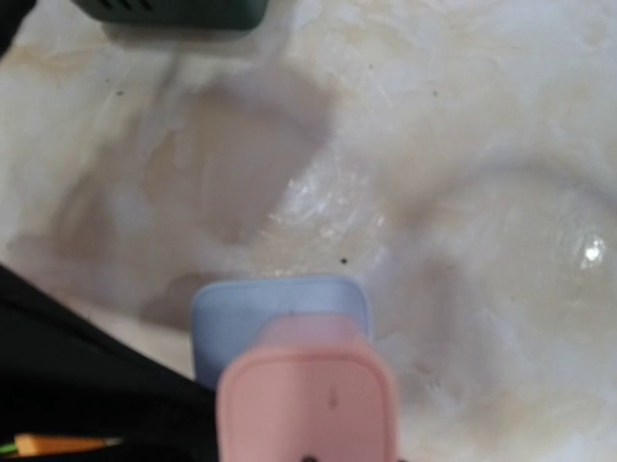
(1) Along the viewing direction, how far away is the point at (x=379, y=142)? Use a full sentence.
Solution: The distance between the lens and the point at (x=379, y=142) is 0.141 metres.
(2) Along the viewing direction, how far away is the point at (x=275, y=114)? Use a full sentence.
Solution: The distance between the lens and the point at (x=275, y=114) is 0.144 metres.
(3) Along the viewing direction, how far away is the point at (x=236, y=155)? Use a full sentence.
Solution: The distance between the lens and the point at (x=236, y=155) is 0.144 metres.
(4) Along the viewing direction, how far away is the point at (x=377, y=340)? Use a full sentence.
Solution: The distance between the lens and the point at (x=377, y=340) is 0.139 metres.
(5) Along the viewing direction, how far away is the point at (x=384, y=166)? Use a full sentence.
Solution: The distance between the lens and the point at (x=384, y=166) is 0.141 metres.
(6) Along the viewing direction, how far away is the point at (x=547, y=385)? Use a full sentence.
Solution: The distance between the lens and the point at (x=547, y=385) is 0.135 metres.
